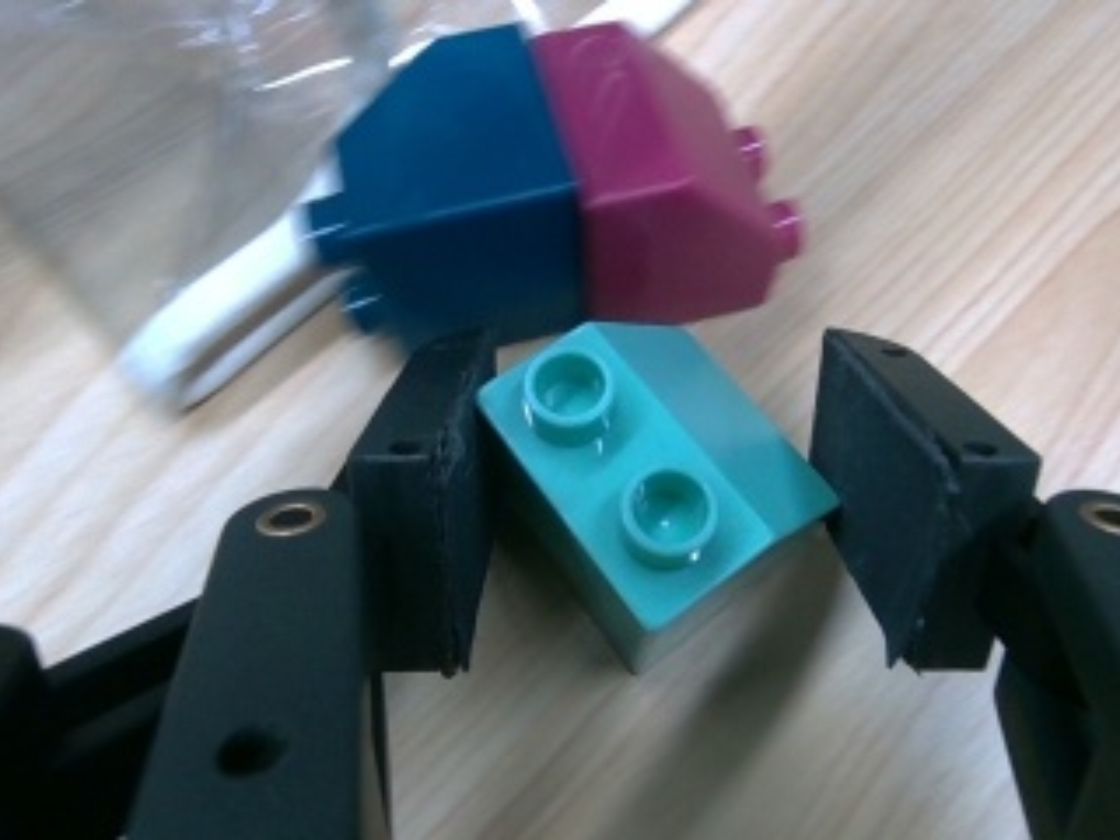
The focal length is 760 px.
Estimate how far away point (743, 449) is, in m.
0.087
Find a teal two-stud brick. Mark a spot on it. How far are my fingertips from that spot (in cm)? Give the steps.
Where the fingertips would meet: at (645, 387), depth ≈ 10.8 cm
Teal two-stud brick: at (666, 484), depth ≈ 7.8 cm
Forward = object depth - fingertip depth = 7.8 - 10.8 = -3.0 cm
Right of the fingertips ≈ 0.1 cm
Down from the fingertips ≈ 1.1 cm
Straight-line distance = sqrt(forward^2 + right^2 + down^2) = sqrt((-3.0)^2 + 0.1^2 + 1.1^2) = 3.2 cm
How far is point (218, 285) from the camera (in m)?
0.109
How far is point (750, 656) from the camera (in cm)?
9.8
